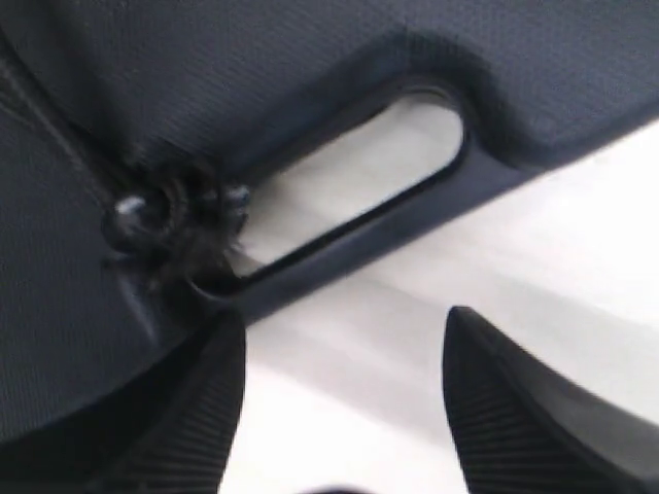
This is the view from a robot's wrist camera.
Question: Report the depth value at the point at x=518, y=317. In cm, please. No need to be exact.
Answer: About 19 cm.

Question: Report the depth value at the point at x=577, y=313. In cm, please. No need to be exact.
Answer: About 18 cm.

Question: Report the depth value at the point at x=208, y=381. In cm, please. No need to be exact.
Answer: About 9 cm.

